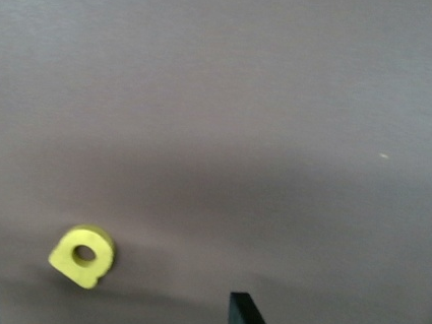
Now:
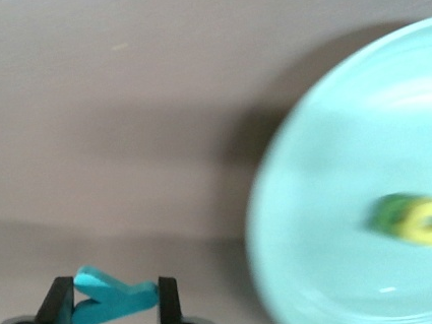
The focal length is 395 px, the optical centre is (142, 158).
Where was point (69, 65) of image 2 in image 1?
[322, 167]
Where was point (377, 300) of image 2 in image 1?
out of view
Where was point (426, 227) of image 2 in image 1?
out of view
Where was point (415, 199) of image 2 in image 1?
out of view
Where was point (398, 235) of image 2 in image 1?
out of view
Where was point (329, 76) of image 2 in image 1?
out of view
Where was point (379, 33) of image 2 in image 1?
out of view
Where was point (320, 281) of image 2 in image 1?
out of view
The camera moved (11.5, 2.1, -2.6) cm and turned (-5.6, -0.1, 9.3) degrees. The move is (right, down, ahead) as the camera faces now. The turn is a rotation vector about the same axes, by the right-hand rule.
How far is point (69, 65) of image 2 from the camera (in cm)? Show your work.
In image 1: (322, 167)
Lens distortion: small
With the camera's turn undone = (322, 167) rotated by (5.6, 0.1, -9.3) degrees = (320, 99)
Parallax in x = 320 − 69 = 251 px
Pixels from centre = 320 − 142 = 178 px
Depth = (focal length × move right − pixels from centre × move ahead) ÷ parallax = (395 × 11.5 − 178 × (-2.6)) ÷ 251 = (4542.5 − (-462.8)) ÷ 251 = 5005.3 ÷ 251 = 19.9 cm
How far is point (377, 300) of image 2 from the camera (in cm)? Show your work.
In image 1: out of view, so can't triangulate
Depth ≈ 23.3 cm
